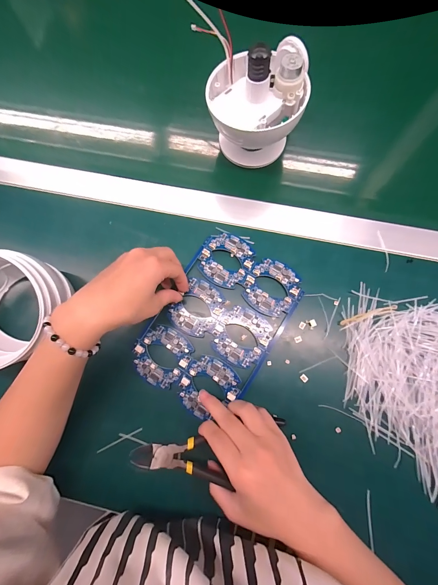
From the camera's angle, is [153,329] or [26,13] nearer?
[153,329]

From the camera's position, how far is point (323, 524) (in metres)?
0.218

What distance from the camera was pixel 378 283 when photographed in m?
0.316

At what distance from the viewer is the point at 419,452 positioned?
27.5 centimetres

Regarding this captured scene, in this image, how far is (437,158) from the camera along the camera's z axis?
0.655 metres

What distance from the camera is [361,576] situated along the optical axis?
8.10 inches

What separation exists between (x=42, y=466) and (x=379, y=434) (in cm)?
35.0

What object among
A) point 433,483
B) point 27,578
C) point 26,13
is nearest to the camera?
point 27,578

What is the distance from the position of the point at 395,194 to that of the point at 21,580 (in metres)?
1.044

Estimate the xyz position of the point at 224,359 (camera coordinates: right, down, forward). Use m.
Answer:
(0.006, 0.077, 0.299)

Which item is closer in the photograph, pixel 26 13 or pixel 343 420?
pixel 343 420

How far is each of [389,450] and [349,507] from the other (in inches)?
2.80

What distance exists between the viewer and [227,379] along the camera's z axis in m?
0.294

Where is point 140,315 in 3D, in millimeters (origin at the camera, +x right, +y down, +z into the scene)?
(-73, 22, 242)

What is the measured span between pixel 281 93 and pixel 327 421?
0.374m

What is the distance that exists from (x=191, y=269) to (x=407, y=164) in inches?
31.00

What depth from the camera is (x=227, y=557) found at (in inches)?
7.90

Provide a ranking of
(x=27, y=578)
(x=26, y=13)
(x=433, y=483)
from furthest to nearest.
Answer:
1. (x=26, y=13)
2. (x=433, y=483)
3. (x=27, y=578)

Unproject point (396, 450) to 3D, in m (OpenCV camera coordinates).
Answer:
(0.188, 0.167, 0.276)

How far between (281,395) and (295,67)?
357 mm

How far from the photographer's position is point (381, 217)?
882mm

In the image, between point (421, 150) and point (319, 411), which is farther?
point (421, 150)

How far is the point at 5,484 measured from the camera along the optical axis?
212 millimetres
